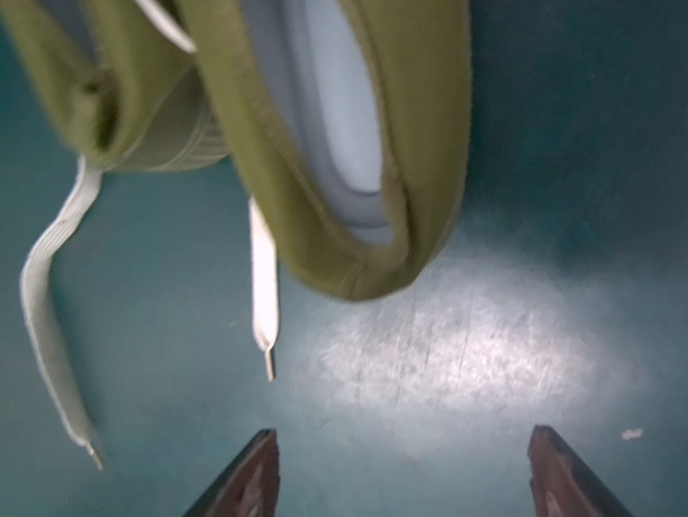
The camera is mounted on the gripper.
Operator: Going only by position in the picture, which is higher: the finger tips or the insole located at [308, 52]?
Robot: In the picture, the insole located at [308, 52] appears higher than the finger tips.
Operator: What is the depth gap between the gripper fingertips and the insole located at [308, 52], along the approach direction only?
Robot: That'd be 0.063 m.
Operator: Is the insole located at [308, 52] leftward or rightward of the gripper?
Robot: Going by the photo, left.
